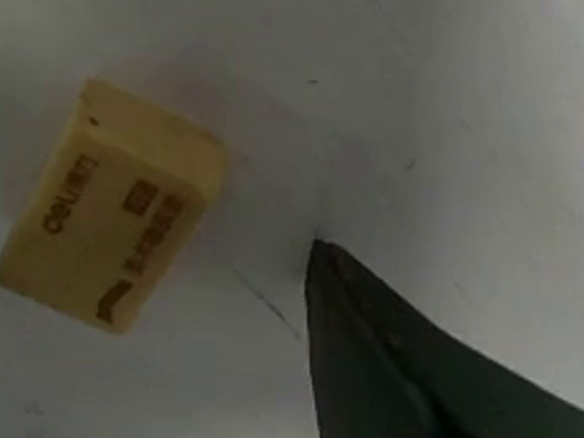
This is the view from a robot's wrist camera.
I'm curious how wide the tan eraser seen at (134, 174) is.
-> 0.021 metres.
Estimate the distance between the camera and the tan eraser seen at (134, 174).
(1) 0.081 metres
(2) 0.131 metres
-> (2) 0.131 metres
